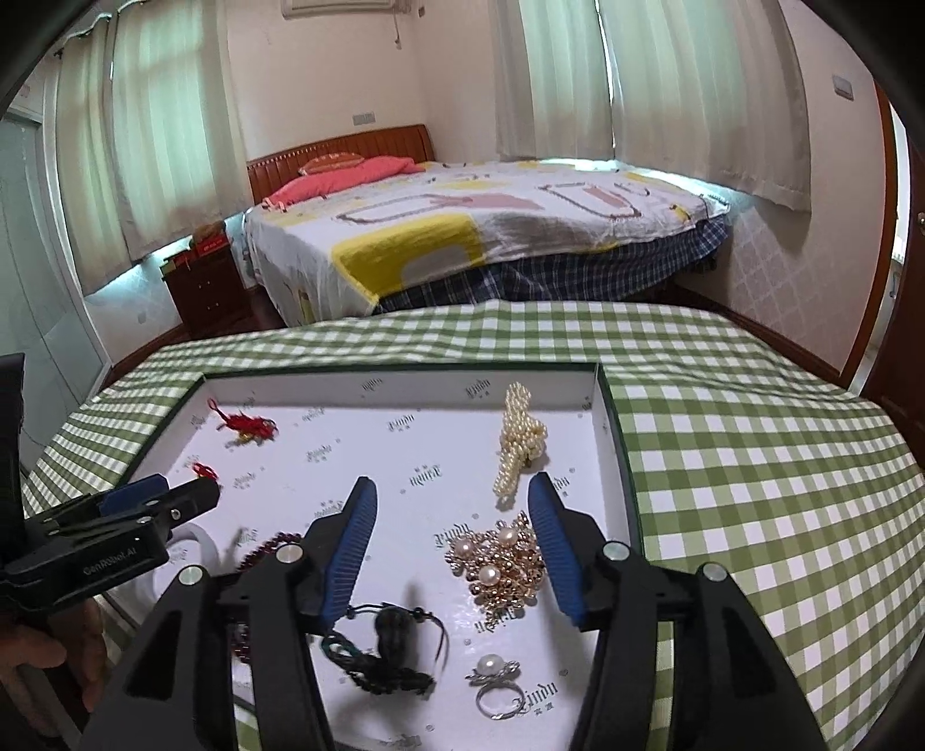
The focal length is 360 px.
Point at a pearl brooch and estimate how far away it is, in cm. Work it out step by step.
Position in the image: (525, 434)
Endpoints: (500, 439), (545, 445)
Span in the image = sqrt((545 - 500)^2 + (445 - 439)^2) = 45 px
Physical span: about 2.5 cm
Depth = focal length * physical span / span in the image = 360 * 2.5 / 45 = 20.0 cm
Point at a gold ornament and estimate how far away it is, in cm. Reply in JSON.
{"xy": [502, 564], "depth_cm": 14.2}
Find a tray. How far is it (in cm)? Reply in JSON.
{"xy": [419, 428], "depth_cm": 23.1}
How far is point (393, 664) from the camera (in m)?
0.110
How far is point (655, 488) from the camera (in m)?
0.175
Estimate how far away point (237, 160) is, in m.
1.557
